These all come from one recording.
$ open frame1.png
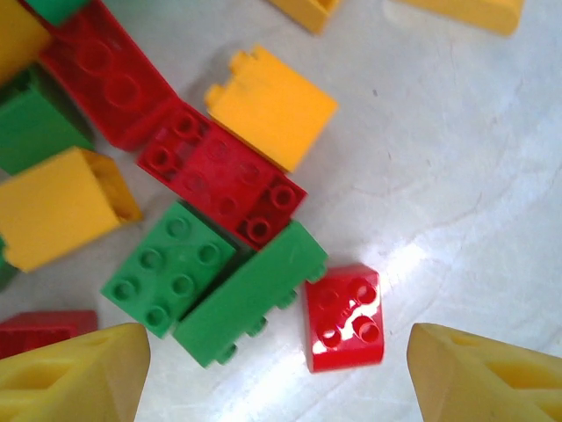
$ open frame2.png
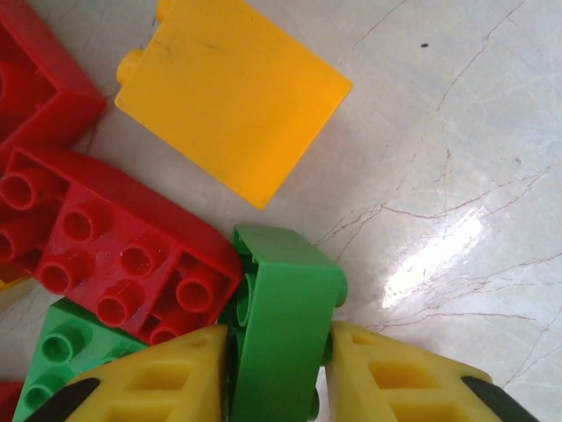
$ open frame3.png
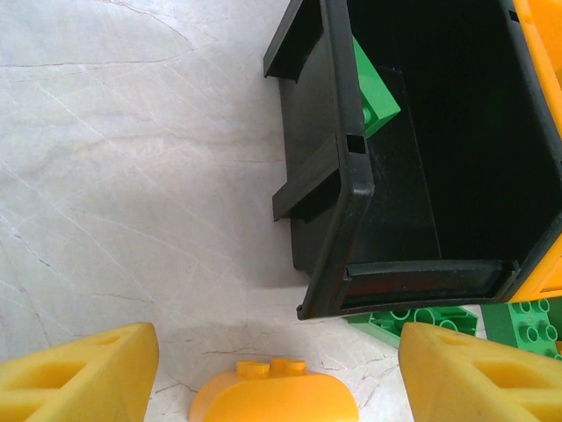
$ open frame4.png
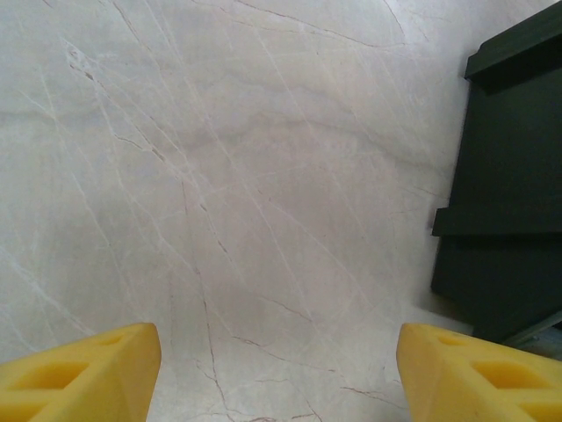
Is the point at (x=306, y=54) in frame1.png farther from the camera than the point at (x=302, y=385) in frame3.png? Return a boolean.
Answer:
true
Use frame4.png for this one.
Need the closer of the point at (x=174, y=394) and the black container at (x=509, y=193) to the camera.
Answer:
point at (x=174, y=394)
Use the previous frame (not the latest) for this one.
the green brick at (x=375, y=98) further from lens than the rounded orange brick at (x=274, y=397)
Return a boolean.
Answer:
true
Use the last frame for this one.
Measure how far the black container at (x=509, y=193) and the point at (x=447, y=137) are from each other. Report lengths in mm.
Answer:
48
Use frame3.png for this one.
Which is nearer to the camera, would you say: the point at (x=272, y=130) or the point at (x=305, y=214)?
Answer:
point at (x=305, y=214)
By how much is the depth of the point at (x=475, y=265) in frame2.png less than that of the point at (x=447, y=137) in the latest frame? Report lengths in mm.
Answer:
80
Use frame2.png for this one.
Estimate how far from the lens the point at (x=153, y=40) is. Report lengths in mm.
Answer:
68
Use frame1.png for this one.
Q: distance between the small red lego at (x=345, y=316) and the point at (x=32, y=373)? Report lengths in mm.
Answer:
109
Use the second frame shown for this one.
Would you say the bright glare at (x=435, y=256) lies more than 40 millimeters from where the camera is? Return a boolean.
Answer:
true
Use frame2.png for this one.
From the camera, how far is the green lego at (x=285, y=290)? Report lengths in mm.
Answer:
72
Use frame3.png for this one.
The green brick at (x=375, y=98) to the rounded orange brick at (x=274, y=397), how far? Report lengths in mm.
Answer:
157
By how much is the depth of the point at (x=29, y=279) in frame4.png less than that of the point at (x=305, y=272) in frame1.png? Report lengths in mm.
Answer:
32
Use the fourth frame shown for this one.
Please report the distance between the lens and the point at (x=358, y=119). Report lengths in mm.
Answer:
157
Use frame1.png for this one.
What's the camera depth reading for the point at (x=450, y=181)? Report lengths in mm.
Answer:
166
